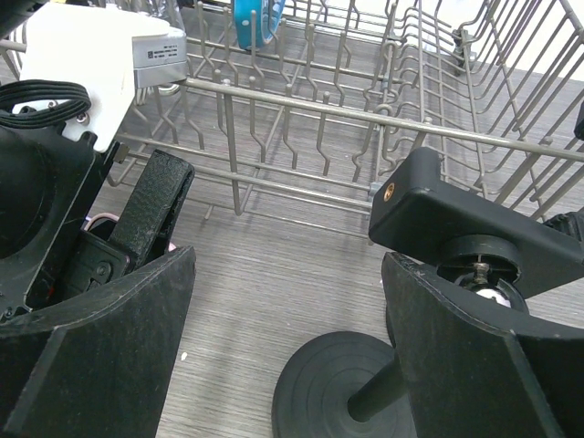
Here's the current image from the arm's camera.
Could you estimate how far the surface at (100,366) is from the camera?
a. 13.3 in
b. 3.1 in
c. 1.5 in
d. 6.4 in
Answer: b
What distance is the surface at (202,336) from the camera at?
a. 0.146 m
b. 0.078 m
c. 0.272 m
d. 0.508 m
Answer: c
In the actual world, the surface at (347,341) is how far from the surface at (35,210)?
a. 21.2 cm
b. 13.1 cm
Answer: a
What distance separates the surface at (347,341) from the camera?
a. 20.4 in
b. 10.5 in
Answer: b
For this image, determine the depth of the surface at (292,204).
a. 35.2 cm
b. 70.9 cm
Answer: a
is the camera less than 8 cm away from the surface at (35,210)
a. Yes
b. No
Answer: b
